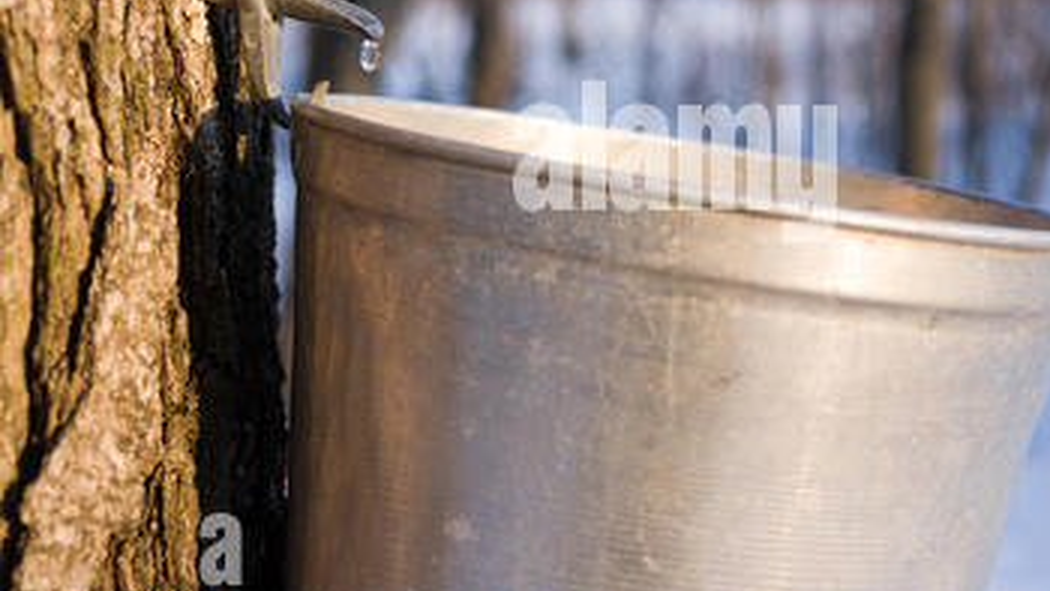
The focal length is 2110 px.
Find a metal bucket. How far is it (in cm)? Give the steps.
Location: (649, 385)
Opposite edges: (295, 361), (1039, 409)
Apparent span = √((1039 − 295)² + (409 − 361)²) = 746 px
Actual span ≈ 23.9 cm
Distance = focal length × actual span / apparent span = 2110 × 23.9 / 746 = 67.6 cm
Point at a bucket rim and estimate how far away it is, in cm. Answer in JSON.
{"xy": [844, 214], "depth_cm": 64.7}
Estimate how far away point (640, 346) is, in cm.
66.2
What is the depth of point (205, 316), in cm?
77.0
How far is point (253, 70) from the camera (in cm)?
76.5
